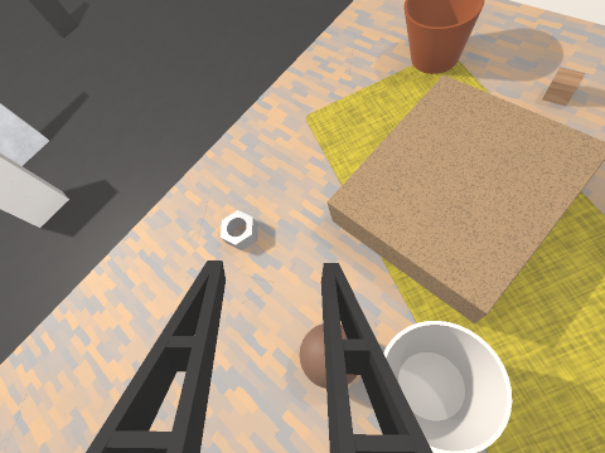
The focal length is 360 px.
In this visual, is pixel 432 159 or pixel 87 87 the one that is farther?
pixel 87 87

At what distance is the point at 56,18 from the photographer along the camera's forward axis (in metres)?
2.013

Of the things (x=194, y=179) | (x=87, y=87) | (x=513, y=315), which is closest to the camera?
(x=513, y=315)

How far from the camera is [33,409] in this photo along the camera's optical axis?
1.305 feet

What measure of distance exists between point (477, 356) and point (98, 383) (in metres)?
0.385

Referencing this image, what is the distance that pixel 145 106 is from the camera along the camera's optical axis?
67.01 inches

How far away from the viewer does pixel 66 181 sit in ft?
5.267

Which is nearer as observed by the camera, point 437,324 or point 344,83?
point 437,324

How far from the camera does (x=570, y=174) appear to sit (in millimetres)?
334

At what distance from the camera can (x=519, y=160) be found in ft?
1.144

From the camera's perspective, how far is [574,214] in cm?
36.7

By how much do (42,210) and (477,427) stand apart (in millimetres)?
1739

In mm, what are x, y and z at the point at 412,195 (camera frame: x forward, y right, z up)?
(356, 107, 30)

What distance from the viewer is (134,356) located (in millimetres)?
399

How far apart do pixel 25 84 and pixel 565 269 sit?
8.445 feet

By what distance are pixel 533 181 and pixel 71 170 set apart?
1828 millimetres

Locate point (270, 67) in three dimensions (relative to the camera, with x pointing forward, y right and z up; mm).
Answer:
(1635, -147, 723)
